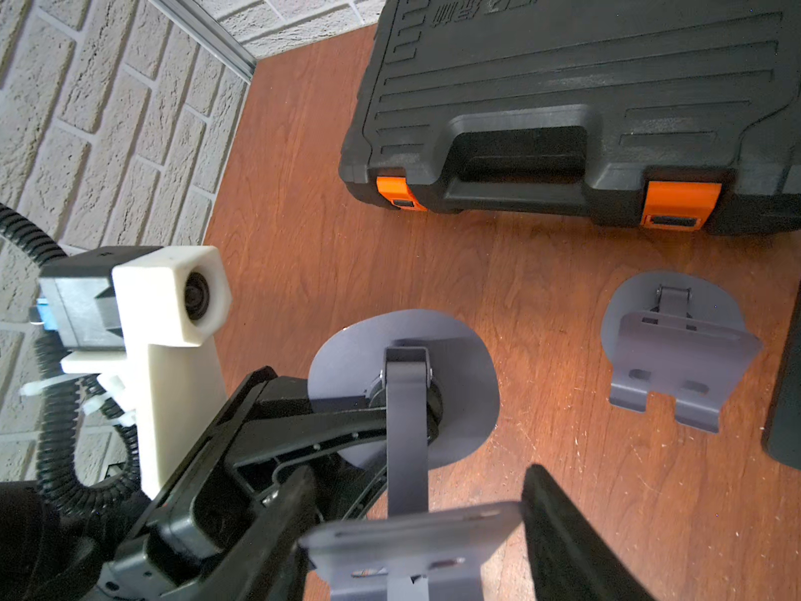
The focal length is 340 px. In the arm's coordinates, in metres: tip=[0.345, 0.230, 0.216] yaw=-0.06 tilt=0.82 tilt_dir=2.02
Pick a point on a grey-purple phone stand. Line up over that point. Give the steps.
Grey-purple phone stand: at (680, 345)
Spot straight below the gripper: (423, 487)
Error right in the image ≈ 0.087 m
Error up in the image ≈ 0.046 m
Image right, in the arm's axes = (cos(yaw), sin(yaw)) = (cos(-0.06), sin(-0.06)) = (0.998, -0.060)
Image up, in the arm's axes = (-sin(yaw), cos(yaw)) = (0.060, 0.998)
Move = error right × image right + error up × image up = 0.087 × (0.998, -0.060) + 0.046 × (0.060, 0.998) = (0.090, 0.041) m
Goal = tip + move = (0.345, 0.230) + (0.090, 0.041) = (0.435, 0.271) m
Length of the move = √(0.090² + 0.041²) = 0.099 m
Already lined up (within 0.02 m)? 0.099 ≥ 0.02, so no
